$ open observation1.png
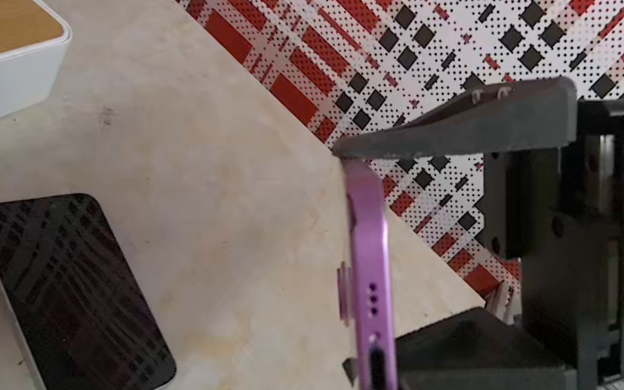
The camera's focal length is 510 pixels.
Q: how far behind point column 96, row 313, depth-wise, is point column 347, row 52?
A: 280 mm
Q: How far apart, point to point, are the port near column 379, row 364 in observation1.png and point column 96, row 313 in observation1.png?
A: 309 mm
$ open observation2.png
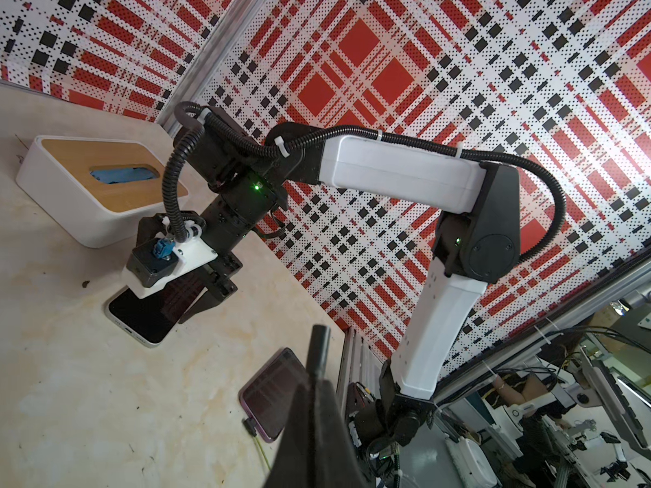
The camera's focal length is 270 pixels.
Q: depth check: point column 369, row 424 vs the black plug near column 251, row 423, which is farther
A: point column 369, row 424
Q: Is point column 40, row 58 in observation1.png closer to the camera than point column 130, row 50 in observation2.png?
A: yes
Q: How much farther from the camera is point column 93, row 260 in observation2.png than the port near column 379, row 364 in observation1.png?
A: 222 mm
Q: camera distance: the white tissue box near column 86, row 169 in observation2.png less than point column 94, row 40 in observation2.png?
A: yes
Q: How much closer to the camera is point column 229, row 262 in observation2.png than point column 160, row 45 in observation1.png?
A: 240 mm
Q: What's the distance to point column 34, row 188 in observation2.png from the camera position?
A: 305 mm
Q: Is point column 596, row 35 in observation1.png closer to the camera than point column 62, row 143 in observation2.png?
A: no
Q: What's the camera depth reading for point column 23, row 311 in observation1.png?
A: 352 mm
